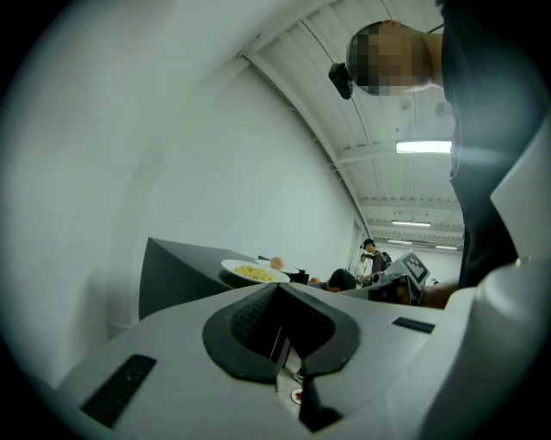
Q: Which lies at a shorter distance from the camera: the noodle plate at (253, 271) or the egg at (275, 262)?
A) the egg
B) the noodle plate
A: B
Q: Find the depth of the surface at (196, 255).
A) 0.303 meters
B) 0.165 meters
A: A
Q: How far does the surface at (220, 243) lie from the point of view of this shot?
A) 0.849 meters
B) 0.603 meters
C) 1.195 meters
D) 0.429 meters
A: A
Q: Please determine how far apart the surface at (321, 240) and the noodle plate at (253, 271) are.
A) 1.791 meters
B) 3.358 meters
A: A
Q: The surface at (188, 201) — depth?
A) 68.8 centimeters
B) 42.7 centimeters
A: A
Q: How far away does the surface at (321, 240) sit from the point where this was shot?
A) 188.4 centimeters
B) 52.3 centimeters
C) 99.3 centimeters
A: A
